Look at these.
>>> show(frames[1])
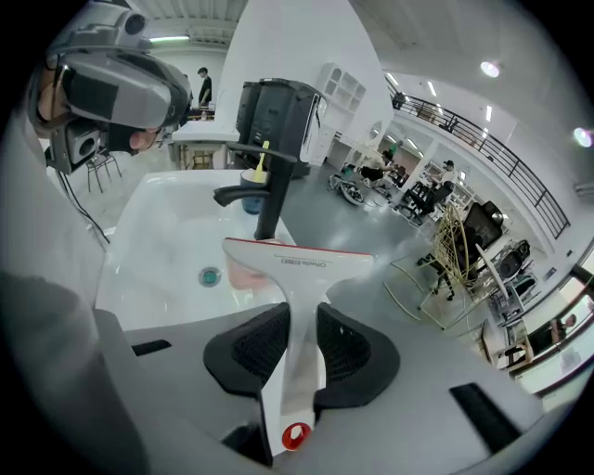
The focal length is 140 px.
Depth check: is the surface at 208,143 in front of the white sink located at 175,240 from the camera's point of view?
nope
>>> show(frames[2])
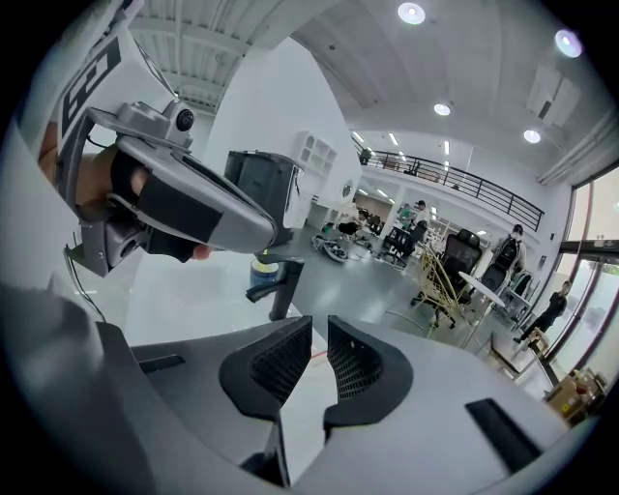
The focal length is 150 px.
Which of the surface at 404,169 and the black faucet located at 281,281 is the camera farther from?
the surface at 404,169
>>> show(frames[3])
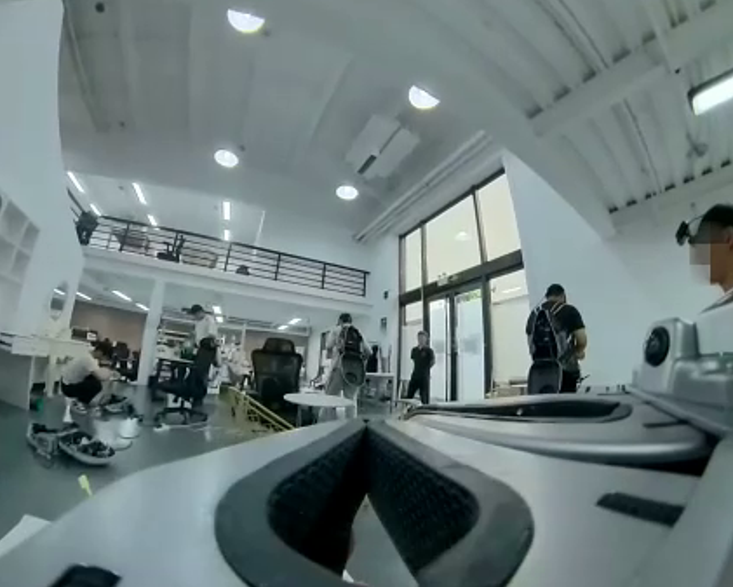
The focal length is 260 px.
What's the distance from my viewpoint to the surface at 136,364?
about 427.7 cm
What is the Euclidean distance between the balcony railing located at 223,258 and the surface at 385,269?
about 381.6 cm
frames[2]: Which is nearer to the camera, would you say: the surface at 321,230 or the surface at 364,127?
the surface at 321,230
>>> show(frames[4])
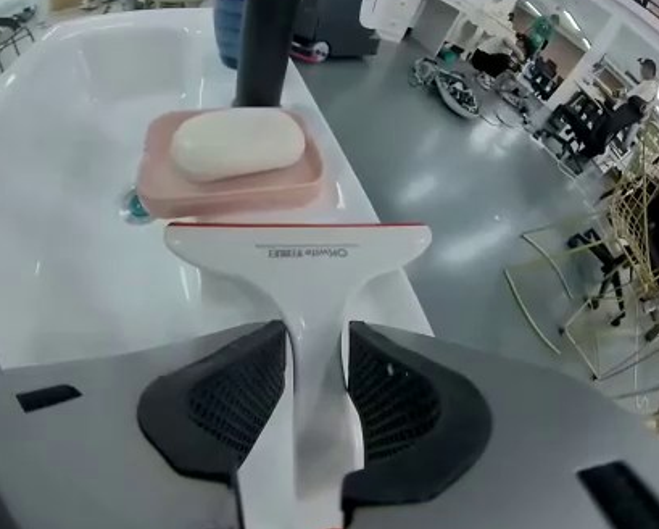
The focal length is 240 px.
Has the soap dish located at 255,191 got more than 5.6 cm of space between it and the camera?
yep
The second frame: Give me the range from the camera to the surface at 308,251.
about 197.0 cm
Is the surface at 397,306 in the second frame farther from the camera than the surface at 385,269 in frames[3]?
nope
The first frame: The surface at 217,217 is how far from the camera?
about 40.1 cm
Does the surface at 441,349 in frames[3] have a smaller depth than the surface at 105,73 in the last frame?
nope
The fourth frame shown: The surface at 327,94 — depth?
about 101.3 cm
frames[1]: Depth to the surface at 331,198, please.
about 165.3 cm
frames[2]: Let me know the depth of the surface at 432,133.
about 346.6 cm
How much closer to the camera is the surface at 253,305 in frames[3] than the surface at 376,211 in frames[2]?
132.0 cm
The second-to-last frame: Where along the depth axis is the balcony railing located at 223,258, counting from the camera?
about 548.3 cm
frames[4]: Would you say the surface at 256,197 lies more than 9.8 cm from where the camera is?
yep
